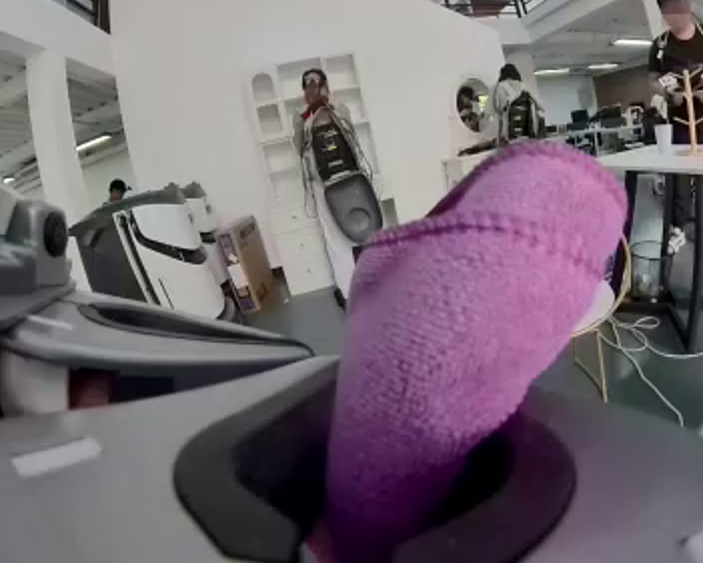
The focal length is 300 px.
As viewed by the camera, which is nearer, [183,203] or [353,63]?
[183,203]

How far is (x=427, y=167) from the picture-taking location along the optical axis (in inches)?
105.22

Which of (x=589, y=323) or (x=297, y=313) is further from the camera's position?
(x=297, y=313)

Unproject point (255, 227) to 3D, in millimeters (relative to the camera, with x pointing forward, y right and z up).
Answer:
(2516, -827, 441)

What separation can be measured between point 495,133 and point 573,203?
301.6 centimetres

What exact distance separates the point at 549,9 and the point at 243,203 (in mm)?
4947

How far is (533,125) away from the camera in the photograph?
1961 millimetres

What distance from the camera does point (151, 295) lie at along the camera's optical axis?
5.096 feet

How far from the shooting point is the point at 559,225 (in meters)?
0.058

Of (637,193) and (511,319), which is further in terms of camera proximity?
(637,193)

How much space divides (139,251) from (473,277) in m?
1.829

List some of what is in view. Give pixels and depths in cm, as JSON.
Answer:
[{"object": "purple cloth", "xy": [467, 297], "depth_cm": 6.1}]

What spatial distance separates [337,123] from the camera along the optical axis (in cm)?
164.1

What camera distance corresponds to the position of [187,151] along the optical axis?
232.2cm

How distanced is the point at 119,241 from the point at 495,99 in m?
2.852

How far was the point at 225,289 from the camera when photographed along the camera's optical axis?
224.8 cm

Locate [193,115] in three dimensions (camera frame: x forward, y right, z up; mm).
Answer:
(2203, -1406, 1356)

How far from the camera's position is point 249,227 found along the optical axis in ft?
7.859
